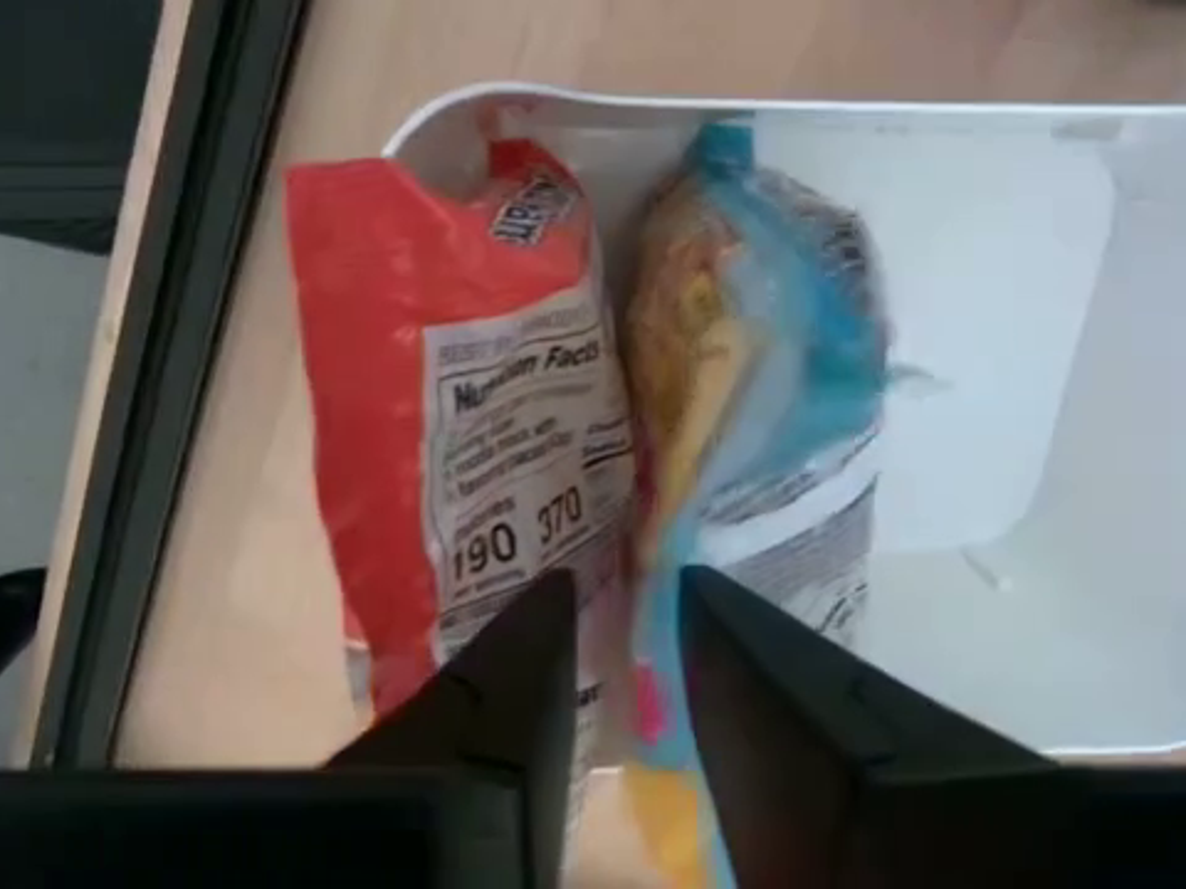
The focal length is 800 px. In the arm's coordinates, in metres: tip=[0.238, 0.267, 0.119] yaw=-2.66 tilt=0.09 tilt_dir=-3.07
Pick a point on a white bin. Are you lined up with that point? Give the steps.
White bin: pixel (1100, 235)
Going straight down, the gripper lands at: (612, 572)
Gap right in the image ≈ 0.152 m
Gap up in the image ≈ 0.031 m
Image right, in the arm's axes = (cos(yaw), sin(yaw)) = (cos(-2.66), sin(-2.66)) = (-0.886, -0.463)
Image up, in the arm's axes = (-sin(yaw), cos(yaw)) = (0.463, -0.886)
Move = gap right * image right + gap up * image up = 0.152 * (-0.886, -0.463) + 0.031 * (0.463, -0.886) = (-0.120, -0.098) m
Goal = tip + move = (0.238, 0.267) + (-0.120, -0.098) = (0.118, 0.169) m
Length of the move = sqrt((-0.120)^2 + (-0.098)^2) = 0.155 m
Lined up (within 0.02 m)? 0.155 >= 0.02, so no
